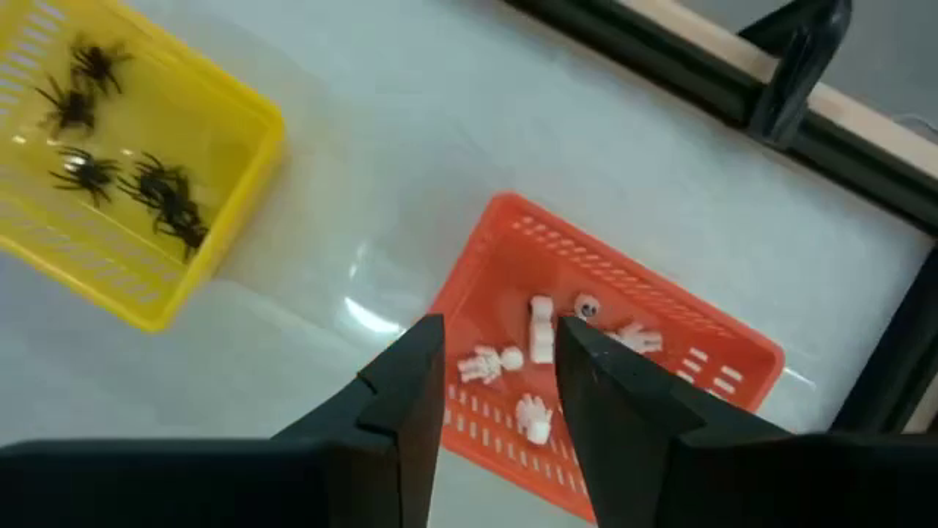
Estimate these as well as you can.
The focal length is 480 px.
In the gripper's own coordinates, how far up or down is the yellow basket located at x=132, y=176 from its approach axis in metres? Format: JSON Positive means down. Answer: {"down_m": -0.011}
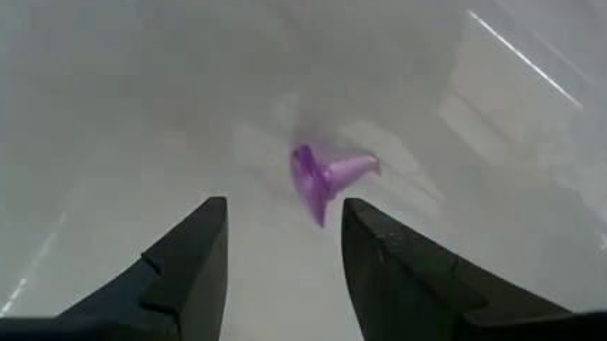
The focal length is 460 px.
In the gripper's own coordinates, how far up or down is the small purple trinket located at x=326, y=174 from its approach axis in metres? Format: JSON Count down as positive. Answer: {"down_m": -0.006}
